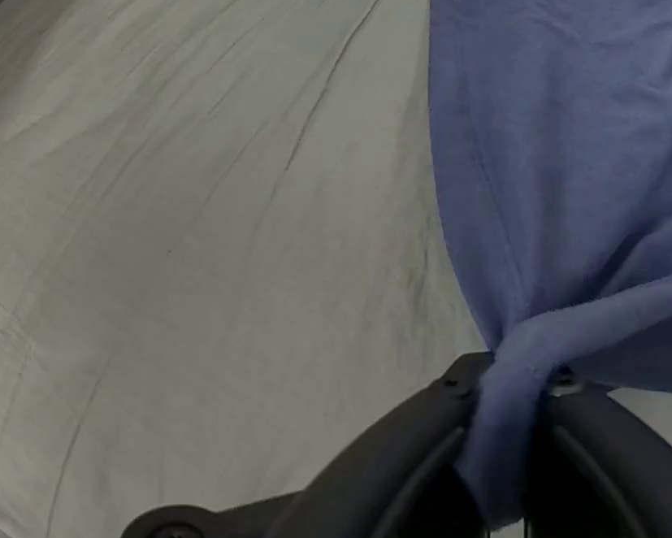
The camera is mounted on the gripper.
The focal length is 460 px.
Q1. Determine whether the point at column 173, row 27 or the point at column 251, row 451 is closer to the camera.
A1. The point at column 251, row 451

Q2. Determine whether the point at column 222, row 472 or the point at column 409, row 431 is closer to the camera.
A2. The point at column 409, row 431

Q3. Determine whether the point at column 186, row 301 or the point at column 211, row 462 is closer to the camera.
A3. The point at column 211, row 462

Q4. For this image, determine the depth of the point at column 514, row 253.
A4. 0.185 m

